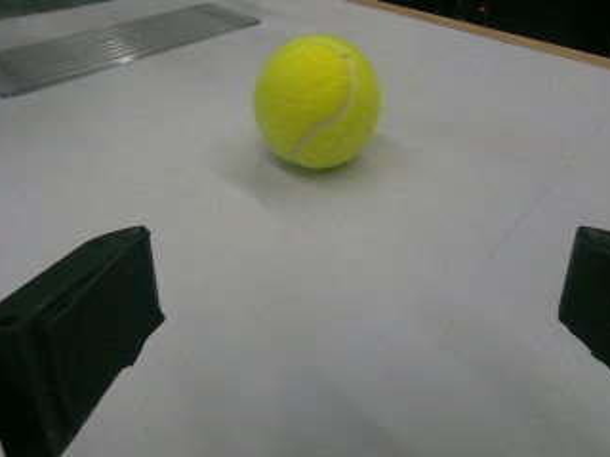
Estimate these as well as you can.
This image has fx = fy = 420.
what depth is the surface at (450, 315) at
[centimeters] 15.9 cm
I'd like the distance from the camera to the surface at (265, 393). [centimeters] 13.7 cm
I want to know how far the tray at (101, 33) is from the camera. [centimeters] 39.0 cm
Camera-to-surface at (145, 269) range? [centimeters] 8.5 cm
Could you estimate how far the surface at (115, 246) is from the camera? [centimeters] 7.9 cm
